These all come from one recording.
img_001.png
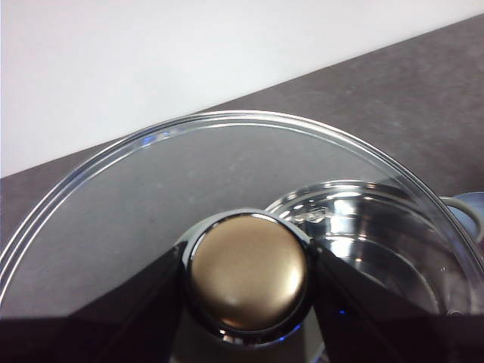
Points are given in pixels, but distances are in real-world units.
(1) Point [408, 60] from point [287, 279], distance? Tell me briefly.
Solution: 922 mm
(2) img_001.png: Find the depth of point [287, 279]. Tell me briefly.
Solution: Depth: 104 mm.
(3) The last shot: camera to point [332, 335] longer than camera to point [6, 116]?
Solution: No
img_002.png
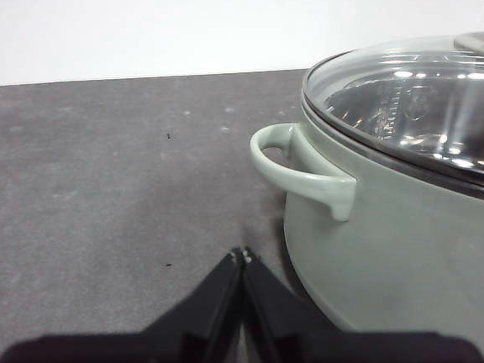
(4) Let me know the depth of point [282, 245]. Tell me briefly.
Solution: About 328 mm.
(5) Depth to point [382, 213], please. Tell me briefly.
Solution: 176 mm from the camera.
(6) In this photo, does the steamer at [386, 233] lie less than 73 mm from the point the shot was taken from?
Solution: No
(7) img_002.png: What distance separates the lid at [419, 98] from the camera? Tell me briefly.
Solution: 322 mm or so.
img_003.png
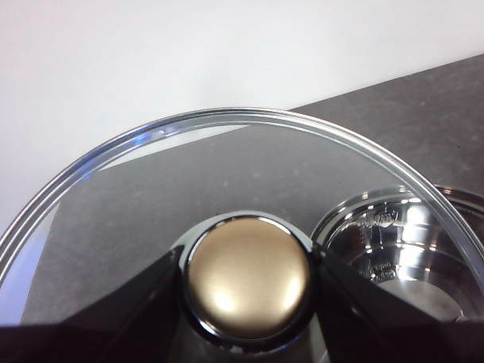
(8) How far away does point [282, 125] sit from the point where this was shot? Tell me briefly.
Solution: It's 176 mm away.
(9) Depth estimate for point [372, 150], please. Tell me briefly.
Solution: Roughly 170 mm from the viewpoint.
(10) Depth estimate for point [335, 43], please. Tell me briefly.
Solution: About 804 mm.
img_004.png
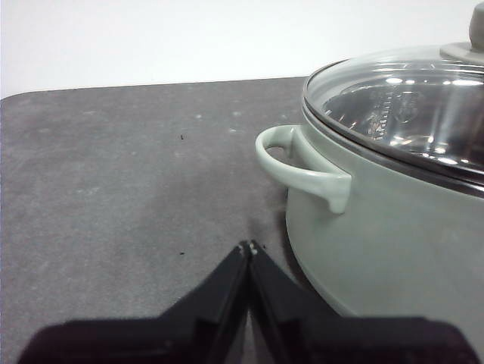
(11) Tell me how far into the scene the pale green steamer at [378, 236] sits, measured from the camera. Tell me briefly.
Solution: It's about 180 mm away.
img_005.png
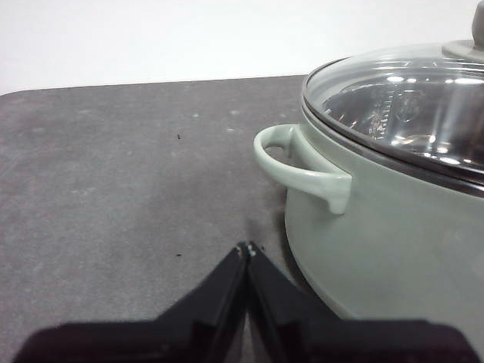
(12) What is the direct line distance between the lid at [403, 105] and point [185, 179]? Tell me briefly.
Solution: 245 mm
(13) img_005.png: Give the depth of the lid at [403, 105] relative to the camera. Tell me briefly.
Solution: I'd estimate 319 mm.
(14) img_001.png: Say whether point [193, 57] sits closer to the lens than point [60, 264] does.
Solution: No
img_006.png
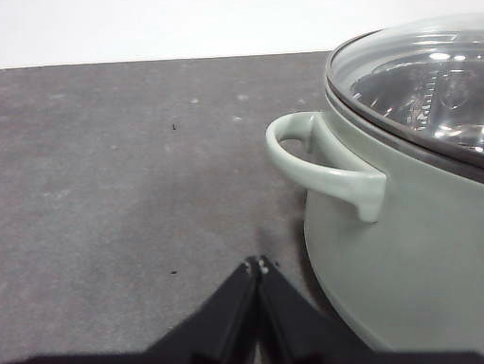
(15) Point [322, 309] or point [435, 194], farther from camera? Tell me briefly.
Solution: Point [322, 309] lies farther out.
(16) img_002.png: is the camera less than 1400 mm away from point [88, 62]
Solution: Yes
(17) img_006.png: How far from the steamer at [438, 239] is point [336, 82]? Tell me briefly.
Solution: About 94 mm, straight-line.
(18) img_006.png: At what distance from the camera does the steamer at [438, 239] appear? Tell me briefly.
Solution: Somewhere near 169 mm.
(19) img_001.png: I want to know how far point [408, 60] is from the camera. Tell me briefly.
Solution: Around 868 mm.
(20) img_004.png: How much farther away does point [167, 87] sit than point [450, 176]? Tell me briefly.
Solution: I'd say 584 mm.
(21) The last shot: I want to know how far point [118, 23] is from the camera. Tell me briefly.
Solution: 718 mm or so.
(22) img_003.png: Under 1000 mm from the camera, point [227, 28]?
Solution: Yes
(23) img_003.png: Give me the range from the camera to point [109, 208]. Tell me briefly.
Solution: Point [109, 208] sits about 757 mm away.
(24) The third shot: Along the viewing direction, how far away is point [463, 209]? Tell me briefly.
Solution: Depth: 412 mm.
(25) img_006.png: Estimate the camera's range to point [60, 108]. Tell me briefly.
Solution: Depth: 578 mm.
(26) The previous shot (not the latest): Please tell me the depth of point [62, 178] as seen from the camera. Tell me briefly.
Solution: 422 mm or so.
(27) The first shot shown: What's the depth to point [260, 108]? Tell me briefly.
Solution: It's about 816 mm away.
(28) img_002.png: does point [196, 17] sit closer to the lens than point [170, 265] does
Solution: No
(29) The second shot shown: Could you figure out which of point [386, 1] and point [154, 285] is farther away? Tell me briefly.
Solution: Point [386, 1] is the farther one.
